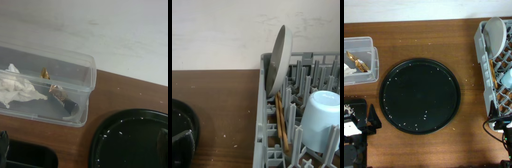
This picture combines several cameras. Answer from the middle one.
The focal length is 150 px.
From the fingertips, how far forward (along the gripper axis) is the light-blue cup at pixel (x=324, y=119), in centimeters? 11.1
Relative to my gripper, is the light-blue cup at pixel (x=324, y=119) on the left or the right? right
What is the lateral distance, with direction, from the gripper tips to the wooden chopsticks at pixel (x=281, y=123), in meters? right: 0.034
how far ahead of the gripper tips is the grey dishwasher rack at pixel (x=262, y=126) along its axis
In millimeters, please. 90
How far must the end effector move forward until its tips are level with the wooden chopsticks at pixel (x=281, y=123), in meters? 0.178
